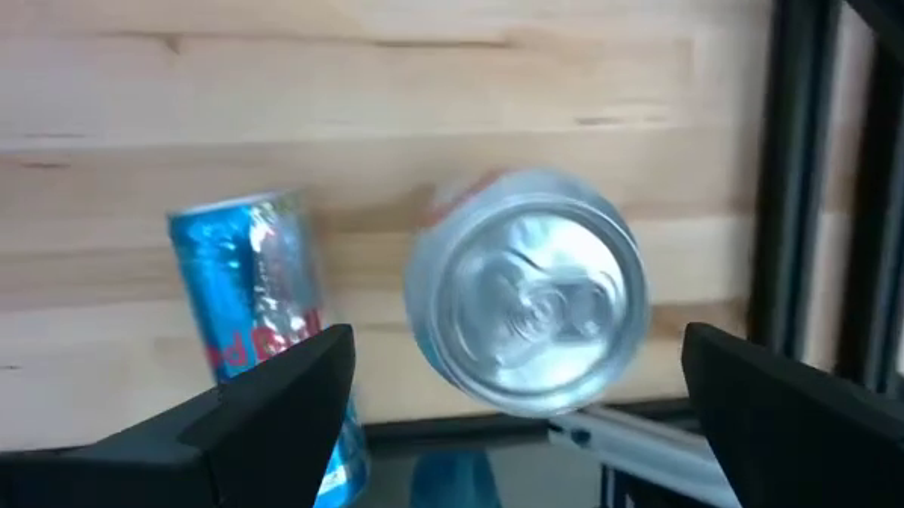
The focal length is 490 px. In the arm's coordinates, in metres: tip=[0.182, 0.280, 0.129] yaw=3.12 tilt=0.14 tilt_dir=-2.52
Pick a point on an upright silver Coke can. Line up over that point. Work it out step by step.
Upright silver Coke can: at (528, 306)
Going straight down, the gripper lands at: (505, 298)
Gap right in the picture: about 0.007 m
Gap up in the picture: about -0.002 m
Picture right, in the arm's axes = (cos(yaw), sin(yaw)) = (cos(3.12), sin(3.12)) = (-1.000, 0.022)
Picture up, in the arm's axes = (-sin(yaw), cos(yaw)) = (-0.022, -1.000)
Move = gap right * picture right + gap up * picture up = 0.007 * (-1.000, 0.022) + (-0.002) * (-0.022, -1.000) = (-0.007, 0.002) m
Target = tip + move = (0.182, 0.280) + (-0.007, 0.002) = (0.175, 0.282) m
Length of the move = sqrt((-0.007)^2 + 0.002^2) = 0.007 m
Lined up before the move (within 0.02 m)? 0.007 < 0.02, so yes
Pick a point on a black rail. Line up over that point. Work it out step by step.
Black rail: at (801, 179)
Going straight down, the gripper lands at: (505, 298)
Gap right in the picture: about 0.171 m
Gap up in the picture: about 0.025 m
Picture right, in the arm's axes = (cos(yaw), sin(yaw)) = (cos(3.12), sin(3.12)) = (-1.000, 0.022)
Picture up, in the arm's axes = (-sin(yaw), cos(yaw)) = (-0.022, -1.000)
Move = gap right * picture right + gap up * picture up = 0.171 * (-1.000, 0.022) + 0.025 * (-0.022, -1.000) = (-0.172, -0.021) m
Target = tip + move = (0.182, 0.280) + (-0.172, -0.021) = (0.010, 0.259) m
Length of the move = sqrt((-0.172)^2 + (-0.021)^2) = 0.173 m
Lined up before the move (within 0.02 m)? 0.173 >= 0.02, so no
